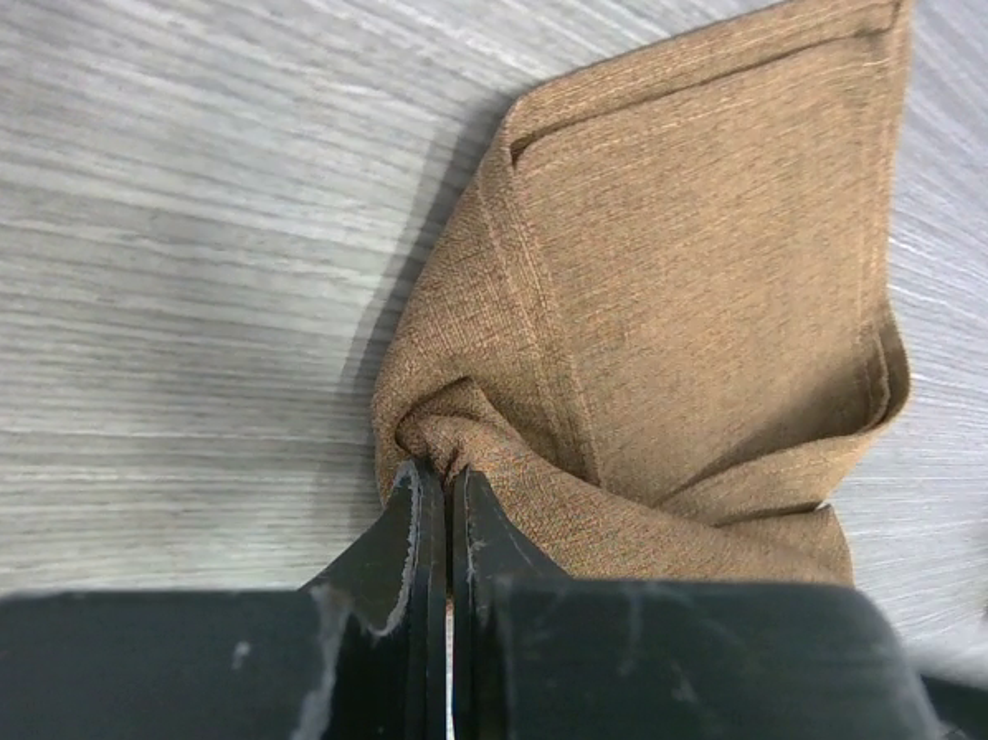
Input: Forward gap along the gripper's axis between gripper tips and the tan-brown cloth napkin at column 648, row 337?
Output: Approx. 58 millimetres.
Input: Are the gripper and the tan-brown cloth napkin at column 648, row 337 aligned to within 30 millimetres?
Output: Nope.
